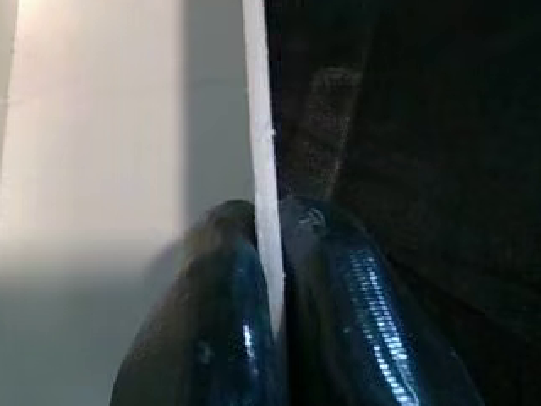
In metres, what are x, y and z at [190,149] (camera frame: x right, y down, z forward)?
(-0.015, -0.010, 0.129)

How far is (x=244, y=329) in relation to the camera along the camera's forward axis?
0.217 ft

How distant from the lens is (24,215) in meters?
0.13

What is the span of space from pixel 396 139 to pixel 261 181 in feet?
0.17

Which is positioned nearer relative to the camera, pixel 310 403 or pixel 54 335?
pixel 310 403

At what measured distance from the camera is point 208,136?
12.9cm

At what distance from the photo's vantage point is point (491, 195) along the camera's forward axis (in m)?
0.12

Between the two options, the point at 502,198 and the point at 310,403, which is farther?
the point at 502,198

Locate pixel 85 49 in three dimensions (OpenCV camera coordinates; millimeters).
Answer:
(-41, -34, 147)

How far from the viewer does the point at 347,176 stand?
132mm

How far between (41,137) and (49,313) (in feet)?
0.12

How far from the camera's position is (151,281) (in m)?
0.12

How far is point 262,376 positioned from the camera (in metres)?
0.06

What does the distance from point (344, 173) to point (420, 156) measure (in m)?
0.01

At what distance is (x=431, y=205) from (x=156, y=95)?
0.06 m

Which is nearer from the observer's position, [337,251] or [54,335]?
[337,251]

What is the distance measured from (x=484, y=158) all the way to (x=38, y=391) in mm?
86

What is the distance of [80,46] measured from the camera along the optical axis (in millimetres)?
148

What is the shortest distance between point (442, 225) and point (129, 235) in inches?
2.18

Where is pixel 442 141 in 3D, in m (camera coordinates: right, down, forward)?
(0.030, -0.011, 0.124)

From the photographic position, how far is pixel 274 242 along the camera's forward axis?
80mm
